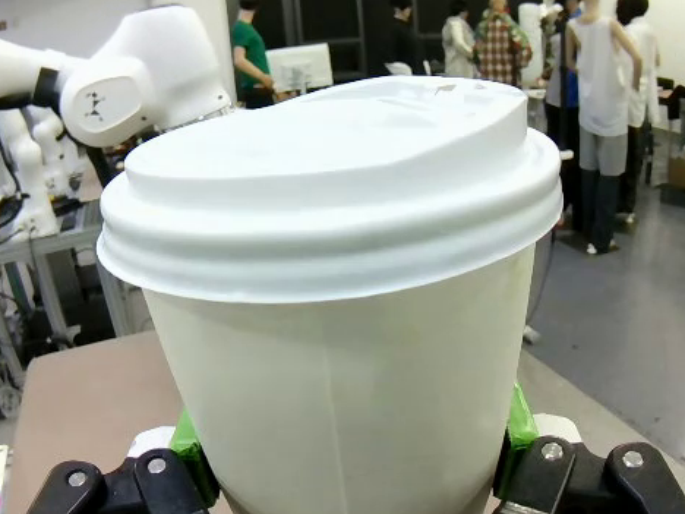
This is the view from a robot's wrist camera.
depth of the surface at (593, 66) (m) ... 2.60
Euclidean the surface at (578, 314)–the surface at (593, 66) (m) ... 1.36
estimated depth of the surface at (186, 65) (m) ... 0.50
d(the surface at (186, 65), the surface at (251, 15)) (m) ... 4.01
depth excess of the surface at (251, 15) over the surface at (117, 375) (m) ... 3.21
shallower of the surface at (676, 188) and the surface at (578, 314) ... surface at (578, 314)
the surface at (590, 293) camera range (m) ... 2.61
